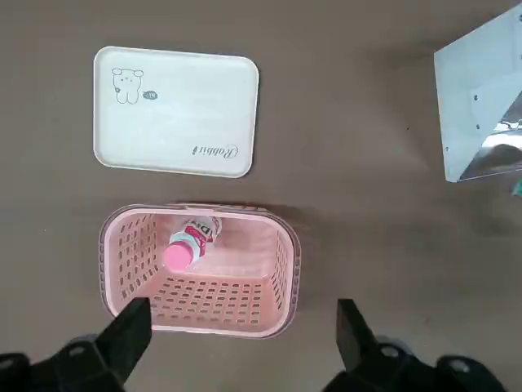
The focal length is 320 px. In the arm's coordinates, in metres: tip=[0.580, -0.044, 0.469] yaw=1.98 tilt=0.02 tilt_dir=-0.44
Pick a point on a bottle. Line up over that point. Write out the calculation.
Bottle: pixel (189, 244)
Spot straight below the gripper: (266, 192)
Gap right in the picture ≈ -0.105 m
Gap up in the picture ≈ -0.053 m
Picture right, in the arm's axes = (cos(yaw), sin(yaw)) = (cos(1.98), sin(1.98)) = (-0.398, 0.917)
Picture up, in the arm's axes = (-sin(yaw), cos(yaw)) = (-0.917, -0.398)
Move = gap right × picture right + gap up × picture up = -0.105 × (-0.398, 0.917) + (-0.053) × (-0.917, -0.398) = (0.090, -0.075) m
Target = tip + move = (0.580, -0.044) + (0.090, -0.075) = (0.670, -0.119) m
Length of the move = √(0.090² + (-0.075)²) = 0.117 m
Lined up before the move (within 0.02 m)? 0.117 ≥ 0.02, so no
